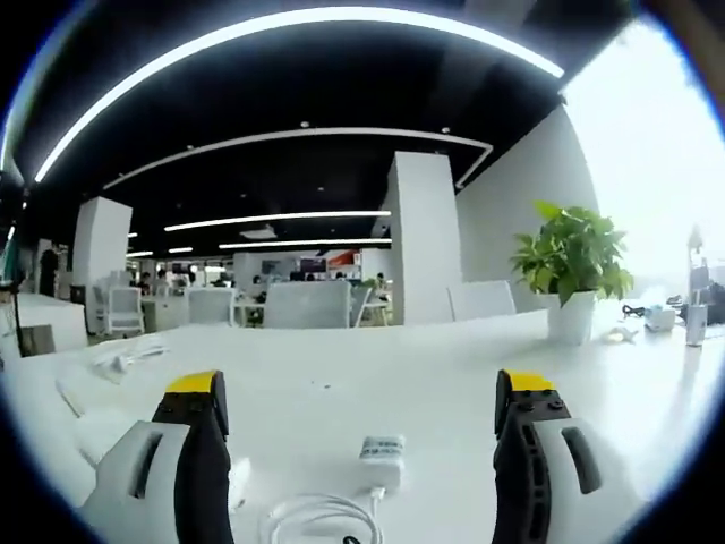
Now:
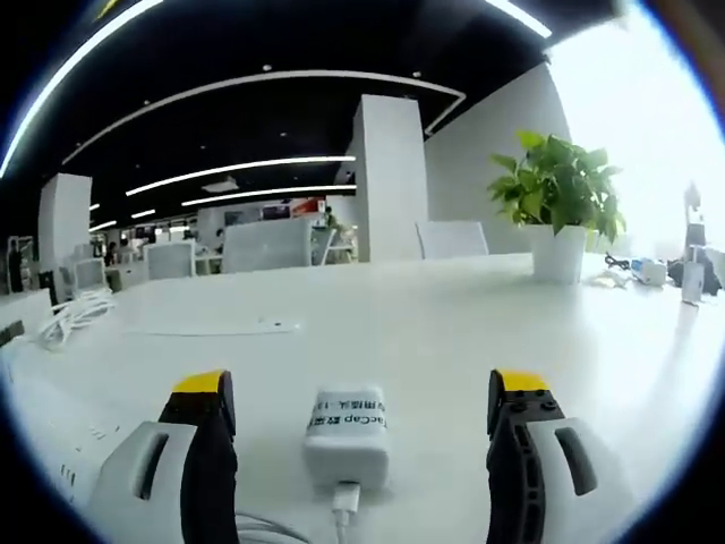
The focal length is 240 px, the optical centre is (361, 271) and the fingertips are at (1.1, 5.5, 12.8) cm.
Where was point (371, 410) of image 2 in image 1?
[394, 446]
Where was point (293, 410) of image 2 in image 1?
[341, 445]
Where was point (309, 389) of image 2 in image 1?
[353, 434]
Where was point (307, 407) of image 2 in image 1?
[357, 444]
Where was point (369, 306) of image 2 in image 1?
[401, 372]
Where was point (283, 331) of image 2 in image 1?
[328, 391]
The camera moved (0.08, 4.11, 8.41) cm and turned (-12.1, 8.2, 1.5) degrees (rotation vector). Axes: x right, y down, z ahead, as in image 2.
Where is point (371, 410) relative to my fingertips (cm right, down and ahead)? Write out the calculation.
Match in image 1: (394, 446)
Lens distortion: too large to triangulate
Estimated depth ~ 9.6 cm
Right of the camera ~ 0.5 cm
Down from the camera ~ 6.3 cm
From the fingertips = (right, down, depth) - fingertips = (0.5, 6.3, 9.6) - (1.1, 5.5, 12.8) = (-0.6, 0.8, -3.2) cm
Between the fingers? maybe
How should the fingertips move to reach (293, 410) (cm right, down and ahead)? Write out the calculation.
Match in image 1: (341, 445)
Lens distortion: too large to triangulate
Estimated depth ~ 14.1 cm
Right of the camera ~ -4.7 cm
Down from the camera ~ 9.6 cm
From the fingertips = (right, down, depth) - fingertips = (-4.7, 9.6, 14.1) - (1.1, 5.5, 12.8) = (-5.8, 4.1, 1.3) cm
Between the fingers? no
